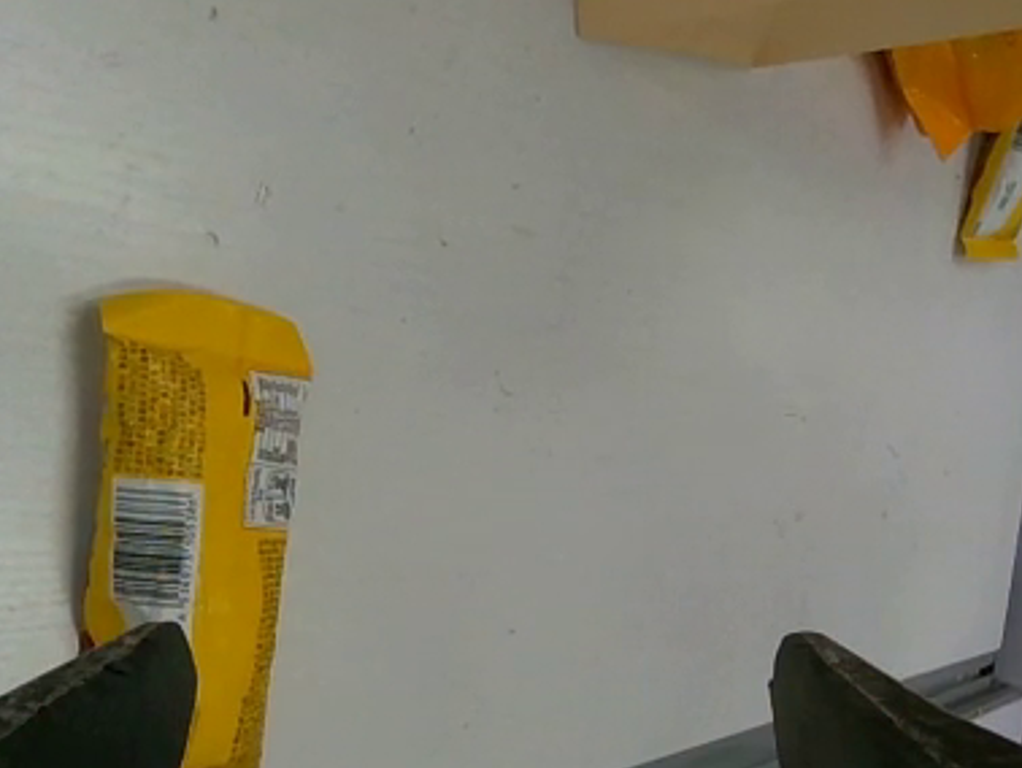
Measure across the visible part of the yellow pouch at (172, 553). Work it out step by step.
Physical size ~ 4.9 cm
Endpoints: (93, 549), (282, 560)
Size in pixels = sqrt((282 - 93)**2 + (560 - 549)**2) = 189 px
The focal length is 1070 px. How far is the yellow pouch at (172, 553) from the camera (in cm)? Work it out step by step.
Depth = focal length * physical size / size in pixels = 1070 * 4.9 / 189 = 27.7 cm
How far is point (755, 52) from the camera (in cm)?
38.2
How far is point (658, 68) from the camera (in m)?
0.40
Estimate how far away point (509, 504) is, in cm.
37.6
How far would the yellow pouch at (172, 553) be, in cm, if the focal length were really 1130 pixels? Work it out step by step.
Depth = focal length * physical size / size in pixels = 1130 * 4.9 / 189 = 29.3 cm
